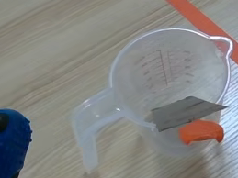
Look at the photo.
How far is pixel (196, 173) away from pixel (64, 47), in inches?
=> About 9.1 in.
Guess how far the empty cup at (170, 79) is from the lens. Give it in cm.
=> 34.1 cm from the camera.
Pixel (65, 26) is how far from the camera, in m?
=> The camera is 0.477 m from pixel (65, 26).
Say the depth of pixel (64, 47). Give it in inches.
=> About 17.8 in.
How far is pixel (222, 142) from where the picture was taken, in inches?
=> Its depth is about 12.7 in.
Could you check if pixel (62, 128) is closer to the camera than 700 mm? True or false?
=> true
